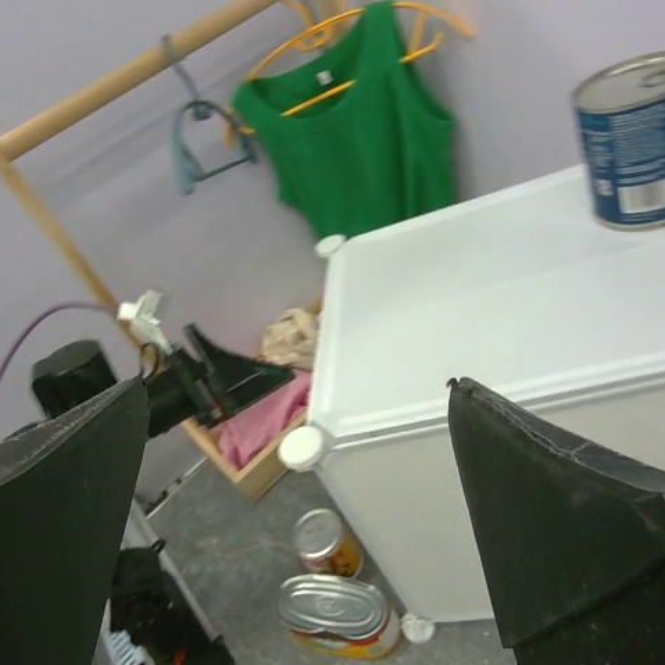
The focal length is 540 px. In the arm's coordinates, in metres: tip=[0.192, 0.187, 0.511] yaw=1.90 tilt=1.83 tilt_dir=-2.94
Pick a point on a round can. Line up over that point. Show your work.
Round can: at (637, 108)
Going straight down, the gripper lands: below the picture
Error right in the picture ≈ 0.227 m
Error up in the picture ≈ 0.290 m
Picture right, in the arm's axes = (cos(yaw), sin(yaw)) = (cos(1.90), sin(1.90)) = (-0.323, 0.946)
Picture up, in the arm's axes = (-sin(yaw), cos(yaw)) = (-0.946, -0.323)
Move = error right × picture right + error up × picture up = 0.227 × (-0.323, 0.946) + 0.290 × (-0.946, -0.323) = (-0.348, 0.121) m
Target = tip + move = (0.192, 0.187) + (-0.348, 0.121) = (-0.156, 0.308) m
Length of the move = √((-0.348)² + 0.121²) = 0.368 m
Lined up before moving (within 0.02 m)? 0.368 ≥ 0.02, so no
